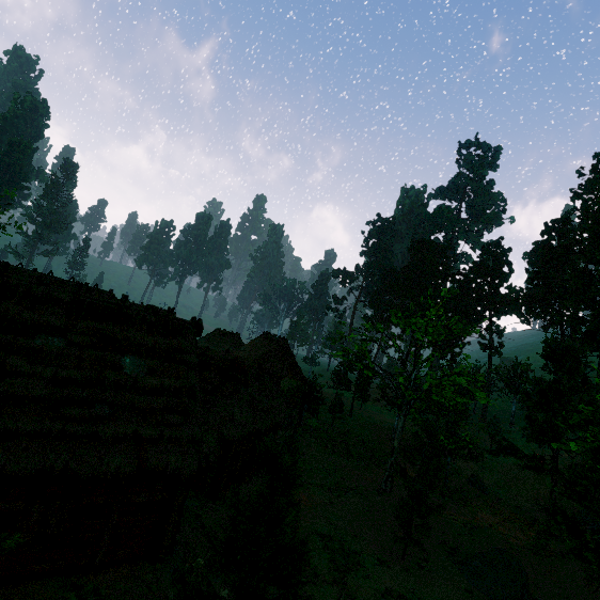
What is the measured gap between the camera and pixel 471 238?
74.6m

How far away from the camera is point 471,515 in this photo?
943 inches

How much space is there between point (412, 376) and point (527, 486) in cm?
1783

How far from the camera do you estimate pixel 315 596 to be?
13.0 meters

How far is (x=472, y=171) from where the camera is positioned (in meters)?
76.4

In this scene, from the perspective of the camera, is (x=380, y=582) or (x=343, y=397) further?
(x=343, y=397)

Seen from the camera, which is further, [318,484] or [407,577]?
[318,484]

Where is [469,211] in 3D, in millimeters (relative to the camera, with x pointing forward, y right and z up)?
(78752, 39730, 20654)

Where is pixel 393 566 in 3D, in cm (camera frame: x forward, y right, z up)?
(1617, 433, -1220)

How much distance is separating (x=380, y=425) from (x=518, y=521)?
55.4 ft

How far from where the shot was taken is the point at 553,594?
17.2 m

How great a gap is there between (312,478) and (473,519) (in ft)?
35.8

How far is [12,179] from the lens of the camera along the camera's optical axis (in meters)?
73.6

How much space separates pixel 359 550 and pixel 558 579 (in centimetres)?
1128

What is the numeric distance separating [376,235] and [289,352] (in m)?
39.7

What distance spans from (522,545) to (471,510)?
13.4 ft

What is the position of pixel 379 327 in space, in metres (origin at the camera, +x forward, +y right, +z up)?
(22.57, 5.29, -1.77)

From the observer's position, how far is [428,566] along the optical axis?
55.7ft

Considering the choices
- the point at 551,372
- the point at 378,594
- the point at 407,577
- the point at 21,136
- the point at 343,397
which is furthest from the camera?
the point at 21,136

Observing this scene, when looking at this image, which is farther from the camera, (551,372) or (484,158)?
(484,158)

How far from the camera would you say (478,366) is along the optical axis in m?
62.9

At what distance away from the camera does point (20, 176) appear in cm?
7414

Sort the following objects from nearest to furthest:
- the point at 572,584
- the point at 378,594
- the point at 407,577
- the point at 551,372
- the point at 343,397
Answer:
1. the point at 378,594
2. the point at 407,577
3. the point at 572,584
4. the point at 551,372
5. the point at 343,397
